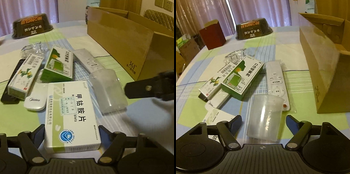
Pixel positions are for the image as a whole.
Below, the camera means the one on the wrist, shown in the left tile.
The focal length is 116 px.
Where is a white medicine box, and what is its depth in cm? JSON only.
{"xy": [71, 114], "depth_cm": 15.1}
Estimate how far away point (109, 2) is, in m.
0.553
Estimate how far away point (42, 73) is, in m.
0.202
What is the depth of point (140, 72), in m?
0.218
